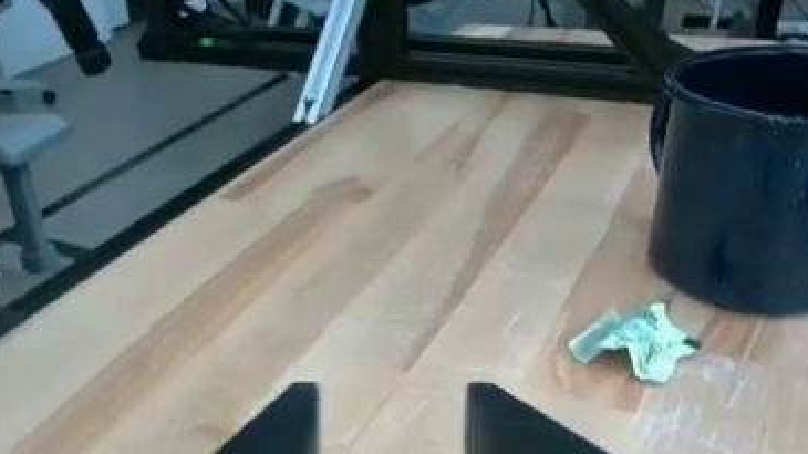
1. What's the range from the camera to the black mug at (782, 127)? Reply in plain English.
From the viewpoint of this photo, the black mug at (782, 127) is 26.2cm away.
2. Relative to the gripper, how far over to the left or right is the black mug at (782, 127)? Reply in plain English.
Compared with the fingertips, the black mug at (782, 127) sits off to the side by 15.1cm to the right.
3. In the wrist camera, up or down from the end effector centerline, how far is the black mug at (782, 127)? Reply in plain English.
The TCP, moving up or down in the tool frame to center on the black mug at (782, 127), needs to go 2.2cm up.
